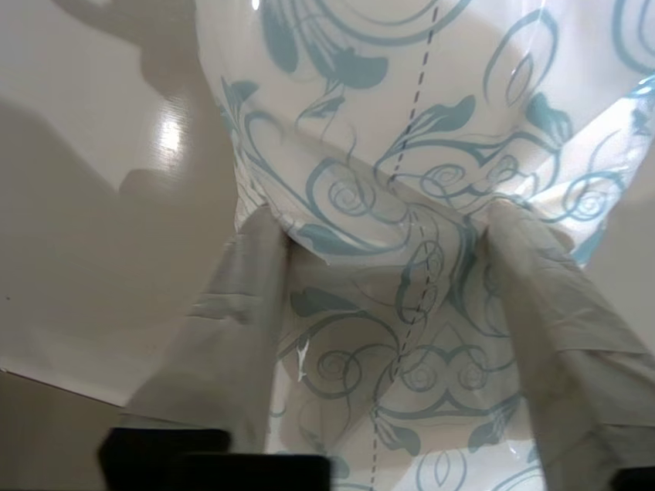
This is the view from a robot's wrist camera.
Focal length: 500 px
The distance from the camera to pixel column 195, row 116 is 0.133 m.
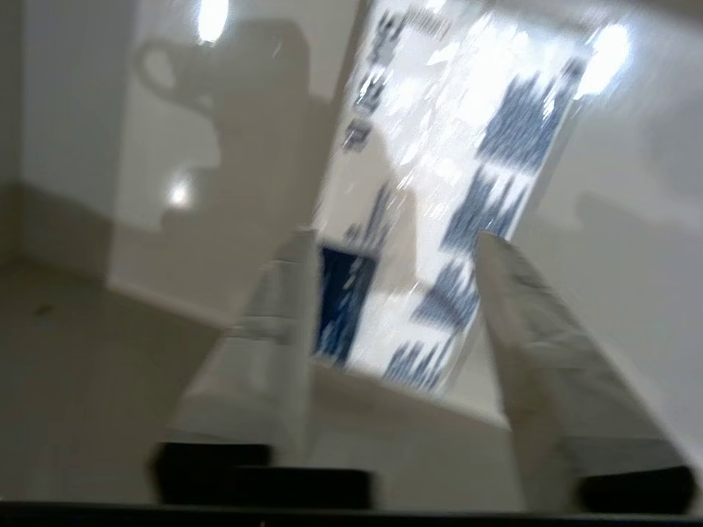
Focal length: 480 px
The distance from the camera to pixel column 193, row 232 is 0.299 m.
